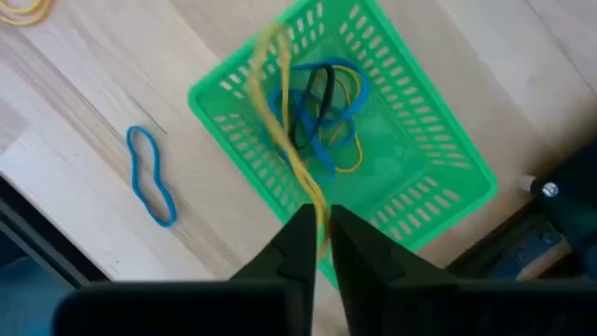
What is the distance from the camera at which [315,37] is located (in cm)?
20.0

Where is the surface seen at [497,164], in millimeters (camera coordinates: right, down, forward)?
(151, -1, 226)

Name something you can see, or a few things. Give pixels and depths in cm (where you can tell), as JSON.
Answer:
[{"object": "green basket", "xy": [420, 182], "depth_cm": 21.9}, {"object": "yellow rubber band", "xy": [279, 121]}]

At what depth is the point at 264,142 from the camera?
218 millimetres

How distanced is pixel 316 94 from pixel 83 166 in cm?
18.6

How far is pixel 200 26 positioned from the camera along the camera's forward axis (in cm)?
21.4

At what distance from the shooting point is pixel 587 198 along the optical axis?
20.1cm

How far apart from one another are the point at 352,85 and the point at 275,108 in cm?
5.7

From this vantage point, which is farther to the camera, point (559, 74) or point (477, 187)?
point (559, 74)

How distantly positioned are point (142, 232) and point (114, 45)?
0.466 feet

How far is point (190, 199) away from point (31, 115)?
134 mm

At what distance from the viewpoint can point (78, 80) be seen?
8.68 inches

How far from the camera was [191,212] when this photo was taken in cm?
23.5

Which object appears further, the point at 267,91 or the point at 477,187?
the point at 267,91

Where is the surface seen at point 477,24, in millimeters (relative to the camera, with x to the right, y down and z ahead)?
(127, -100, 211)

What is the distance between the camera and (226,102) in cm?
19.1

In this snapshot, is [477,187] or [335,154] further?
[335,154]

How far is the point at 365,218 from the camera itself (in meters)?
0.227
